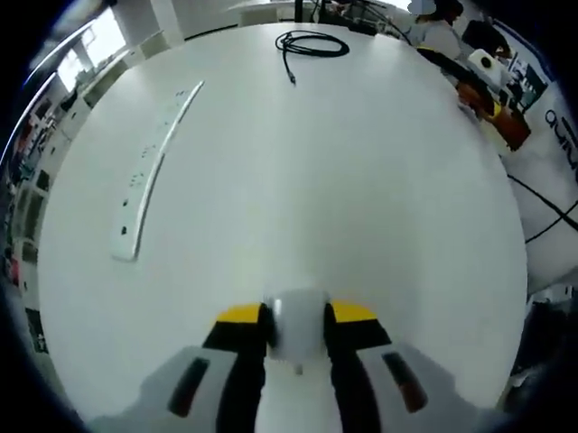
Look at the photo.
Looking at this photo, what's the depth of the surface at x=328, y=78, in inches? 12.6 inches
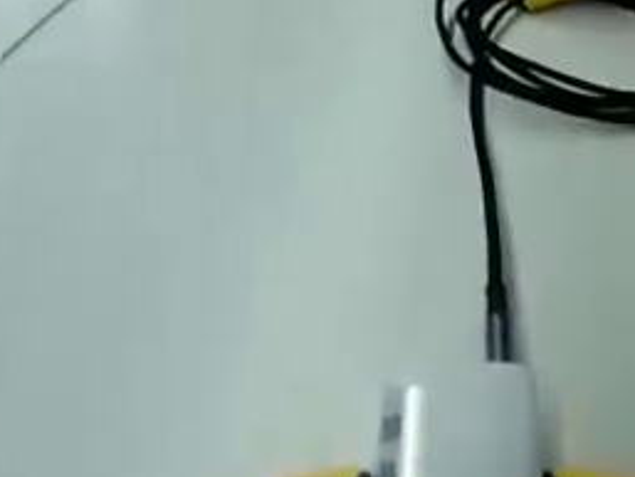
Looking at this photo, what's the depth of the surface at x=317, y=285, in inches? 6.9 inches
